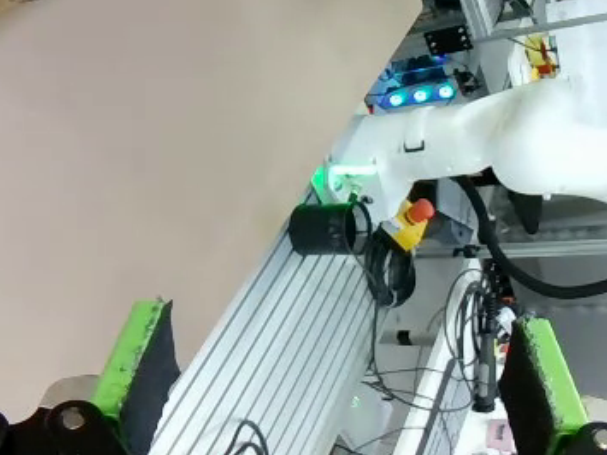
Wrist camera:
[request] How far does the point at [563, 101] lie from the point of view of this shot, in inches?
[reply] Approximately 31.9 in.
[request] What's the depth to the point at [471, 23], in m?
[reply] Estimated at 1.805 m.
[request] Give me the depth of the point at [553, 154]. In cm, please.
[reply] Roughly 76.2 cm.
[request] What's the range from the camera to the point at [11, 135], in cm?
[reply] The depth is 41.6 cm.
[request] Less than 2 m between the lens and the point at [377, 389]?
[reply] Yes
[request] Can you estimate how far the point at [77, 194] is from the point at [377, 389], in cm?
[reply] Somewhere around 78.0 cm.
